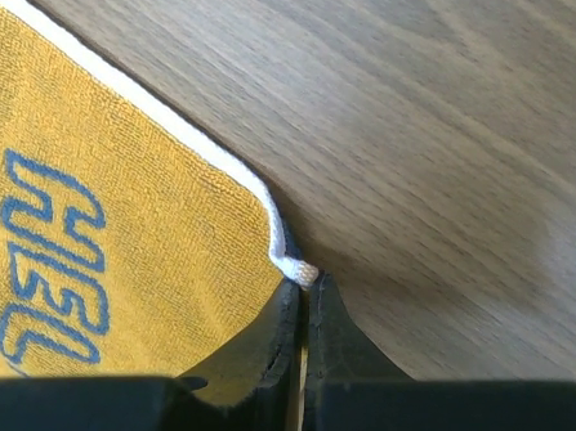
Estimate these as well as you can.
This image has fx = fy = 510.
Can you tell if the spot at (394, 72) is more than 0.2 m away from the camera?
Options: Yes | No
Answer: No
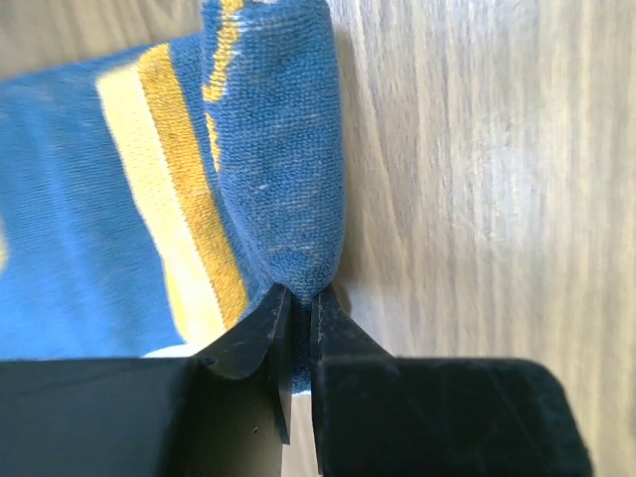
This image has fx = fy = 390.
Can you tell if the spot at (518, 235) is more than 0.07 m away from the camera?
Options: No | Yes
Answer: Yes
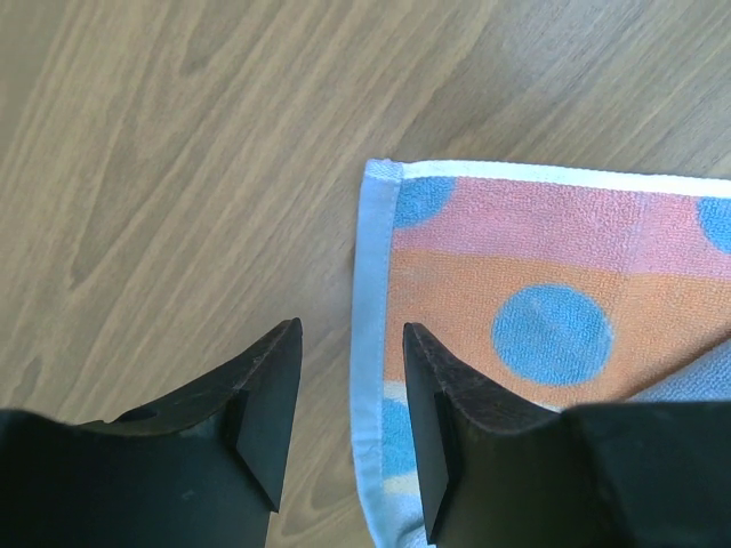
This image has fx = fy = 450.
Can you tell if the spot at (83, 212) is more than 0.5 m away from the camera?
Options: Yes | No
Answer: No
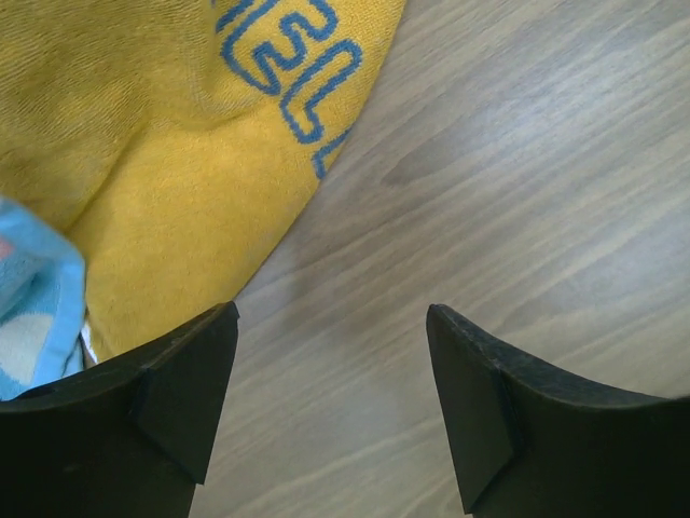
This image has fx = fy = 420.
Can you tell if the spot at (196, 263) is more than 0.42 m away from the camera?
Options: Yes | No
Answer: No
